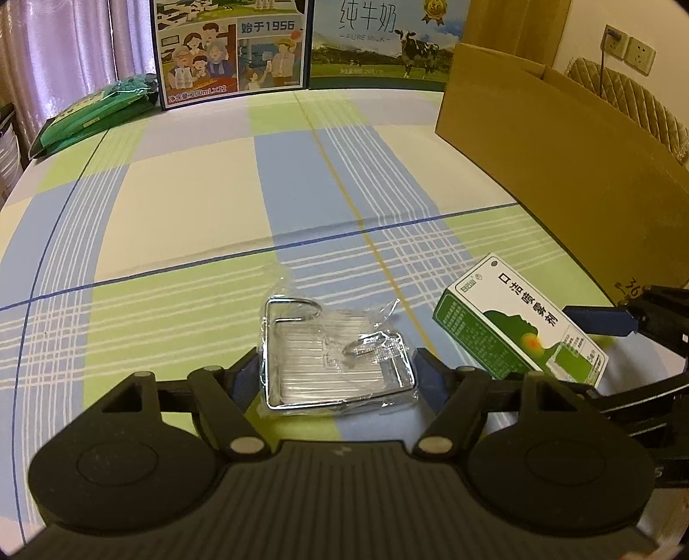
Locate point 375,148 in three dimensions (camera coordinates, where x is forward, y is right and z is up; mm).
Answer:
(332, 35, 139)

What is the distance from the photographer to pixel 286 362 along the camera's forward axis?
13.9cm

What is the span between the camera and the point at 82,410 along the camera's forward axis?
133 mm

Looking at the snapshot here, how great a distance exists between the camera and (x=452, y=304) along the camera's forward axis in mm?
181

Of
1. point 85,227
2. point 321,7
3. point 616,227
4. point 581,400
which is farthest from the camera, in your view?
point 321,7

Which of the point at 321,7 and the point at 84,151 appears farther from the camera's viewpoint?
the point at 321,7

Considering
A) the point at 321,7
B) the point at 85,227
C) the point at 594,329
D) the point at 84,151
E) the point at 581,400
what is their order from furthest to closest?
the point at 321,7
the point at 84,151
the point at 85,227
the point at 594,329
the point at 581,400

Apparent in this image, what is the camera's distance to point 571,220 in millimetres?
245

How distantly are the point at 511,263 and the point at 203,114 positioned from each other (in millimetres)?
405

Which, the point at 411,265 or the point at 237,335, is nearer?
the point at 237,335

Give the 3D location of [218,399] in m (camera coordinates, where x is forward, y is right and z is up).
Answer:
(0.078, -0.034, -0.033)

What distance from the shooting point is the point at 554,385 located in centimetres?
7.9

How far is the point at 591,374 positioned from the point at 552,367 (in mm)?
32

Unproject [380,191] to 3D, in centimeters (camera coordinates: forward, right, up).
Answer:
(28.2, 3.3, 7.6)

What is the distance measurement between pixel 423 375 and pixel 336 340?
0.148 feet

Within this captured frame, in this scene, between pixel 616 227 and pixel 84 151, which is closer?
pixel 616 227

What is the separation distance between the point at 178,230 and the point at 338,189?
0.462ft

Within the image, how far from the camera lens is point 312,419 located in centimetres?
15.4

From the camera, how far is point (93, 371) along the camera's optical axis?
0.150 m

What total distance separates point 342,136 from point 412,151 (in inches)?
3.15

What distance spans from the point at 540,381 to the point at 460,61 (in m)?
0.350

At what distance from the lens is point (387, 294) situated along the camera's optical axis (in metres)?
0.212

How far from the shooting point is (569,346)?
0.156m
